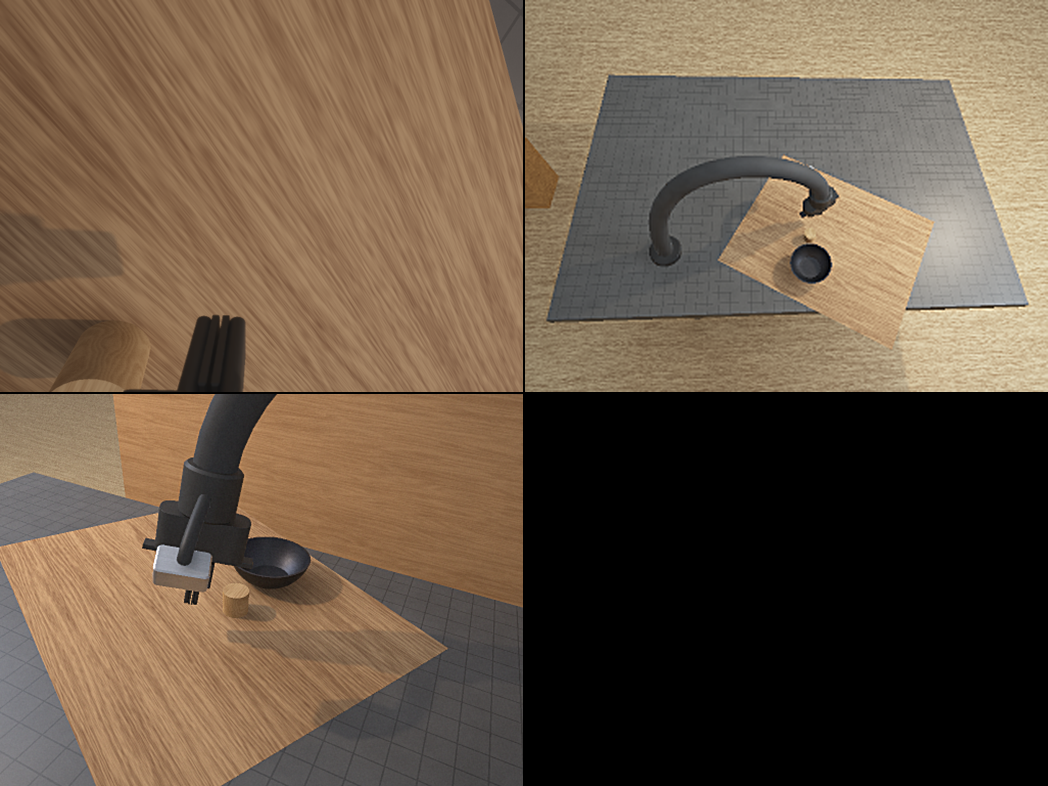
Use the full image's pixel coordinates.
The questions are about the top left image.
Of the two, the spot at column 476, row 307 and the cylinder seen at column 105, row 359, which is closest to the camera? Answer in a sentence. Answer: Weighing the spot at column 476, row 307 against the cylinder seen at column 105, row 359 for camera distance, the nearer is the cylinder seen at column 105, row 359.
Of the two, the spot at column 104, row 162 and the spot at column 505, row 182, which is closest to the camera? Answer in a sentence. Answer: Weighing the spot at column 104, row 162 against the spot at column 505, row 182 for camera distance, the nearer is the spot at column 104, row 162.
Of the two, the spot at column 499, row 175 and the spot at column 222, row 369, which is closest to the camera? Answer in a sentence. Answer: Weighing the spot at column 499, row 175 against the spot at column 222, row 369 for camera distance, the nearer is the spot at column 222, row 369.
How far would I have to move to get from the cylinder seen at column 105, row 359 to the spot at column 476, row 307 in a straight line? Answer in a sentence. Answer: The Euclidean distance from the cylinder seen at column 105, row 359 to the spot at column 476, row 307 measures 211 mm.
